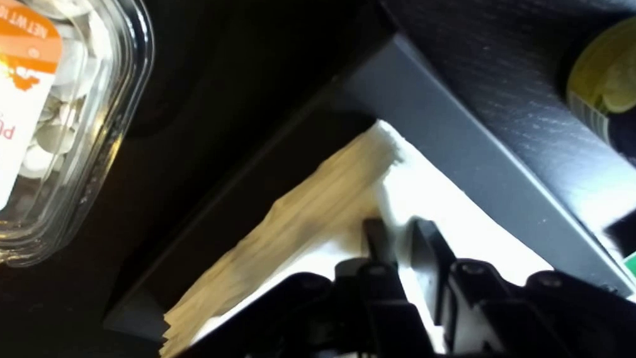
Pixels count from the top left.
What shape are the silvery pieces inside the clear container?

Round and flat, like coins

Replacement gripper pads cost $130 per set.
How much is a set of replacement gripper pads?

$130

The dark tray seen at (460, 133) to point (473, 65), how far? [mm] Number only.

45

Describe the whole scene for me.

A black gripper is reaching into a dark, straight-sided tray or box holding a stack of white and tan paper-like sheets. A clear plastic container with an orange and white label and coins inside sits to the left. On the right there's a yellowish round item on a dark surface, partly cut off by the frame.

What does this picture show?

A close-up from a wrist or gripper camera of black jaws at a stack of paper-like sheets, with other items on the dark surface around it.

